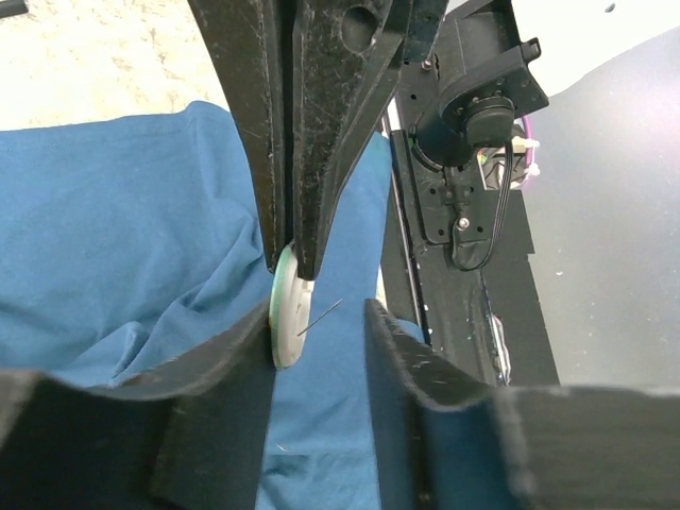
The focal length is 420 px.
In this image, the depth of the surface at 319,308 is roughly 34 cm.
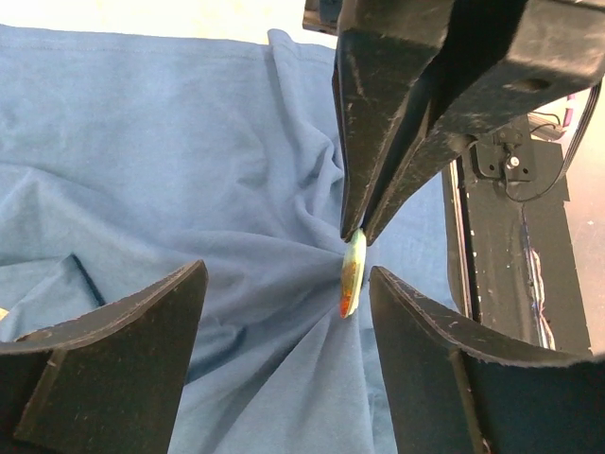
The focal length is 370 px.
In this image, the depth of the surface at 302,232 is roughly 31 cm.
